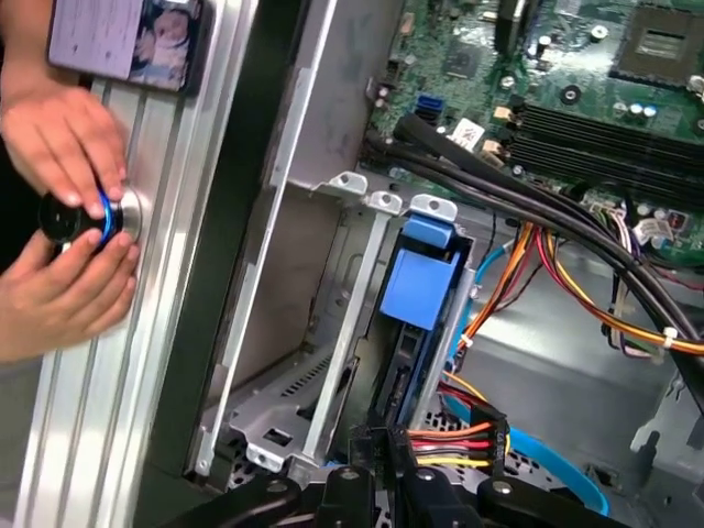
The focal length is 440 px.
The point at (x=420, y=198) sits 160 millimetres from the camera.
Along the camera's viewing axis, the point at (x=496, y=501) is 102 millimetres out.
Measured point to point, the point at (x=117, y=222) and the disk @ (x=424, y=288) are 311 millimetres apart.
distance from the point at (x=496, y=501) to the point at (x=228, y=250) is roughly 121 millimetres
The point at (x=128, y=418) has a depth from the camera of 409 millimetres.
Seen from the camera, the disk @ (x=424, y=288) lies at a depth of 163 millimetres.
